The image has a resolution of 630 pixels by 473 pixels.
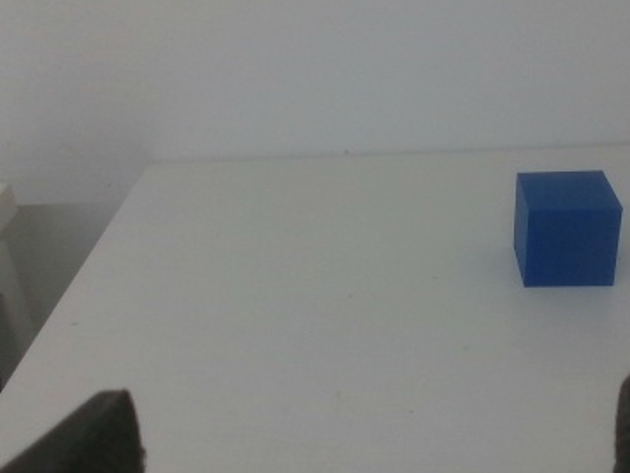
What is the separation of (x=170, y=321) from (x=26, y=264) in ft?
1.057

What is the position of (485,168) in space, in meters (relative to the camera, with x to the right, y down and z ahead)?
(0.133, -0.053, 0.607)

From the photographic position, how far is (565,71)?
600 mm

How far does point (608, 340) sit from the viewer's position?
1.326 feet

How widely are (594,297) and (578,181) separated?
0.070m

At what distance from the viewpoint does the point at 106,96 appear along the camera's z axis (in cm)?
64.3

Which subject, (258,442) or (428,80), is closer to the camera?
(258,442)

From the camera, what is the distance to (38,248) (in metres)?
0.718

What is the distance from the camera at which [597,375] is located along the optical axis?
1.247 ft

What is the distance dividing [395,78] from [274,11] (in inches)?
4.17

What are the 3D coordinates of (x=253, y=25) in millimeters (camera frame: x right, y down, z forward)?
(-47, -161, 604)

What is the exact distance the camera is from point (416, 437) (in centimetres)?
35.4

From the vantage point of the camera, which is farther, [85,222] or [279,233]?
[85,222]

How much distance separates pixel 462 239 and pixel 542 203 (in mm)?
82

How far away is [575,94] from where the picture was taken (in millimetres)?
608

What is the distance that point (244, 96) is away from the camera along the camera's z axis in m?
0.632

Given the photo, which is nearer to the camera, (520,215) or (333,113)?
(520,215)

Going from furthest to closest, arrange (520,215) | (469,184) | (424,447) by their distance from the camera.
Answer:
1. (469,184)
2. (520,215)
3. (424,447)

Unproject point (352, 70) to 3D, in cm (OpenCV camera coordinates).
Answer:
(2.9, -13.0, 61.3)

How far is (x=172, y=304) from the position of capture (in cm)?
47.5

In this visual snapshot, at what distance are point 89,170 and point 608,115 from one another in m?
0.430

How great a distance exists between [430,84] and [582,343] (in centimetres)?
27.8

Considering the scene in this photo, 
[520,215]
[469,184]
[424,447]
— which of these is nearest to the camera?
[424,447]
